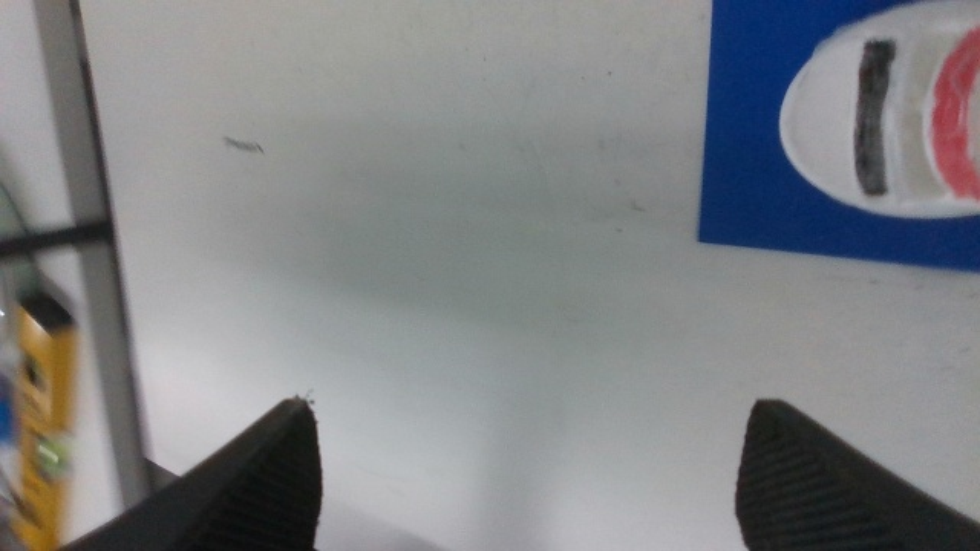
**Question:** How far is the shoe at (904, 130) in front of your fingers, counting only the direction they point (cm)?
**Answer:** Approximately 9.8 centimeters.

**Question:** which way to nudge the arm for the shoe at (904, 130), left or right
**Answer:** Right.

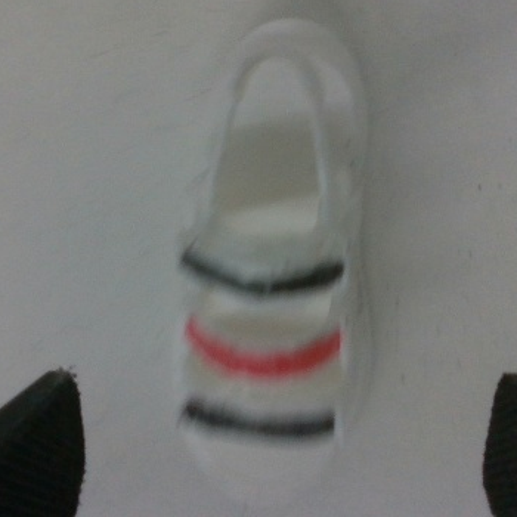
**Question:** How far is the shoe at (272, 281) in front of your fingers, counting only the direction they point (cm)?
**Answer:** Approximately 6.5 centimeters.

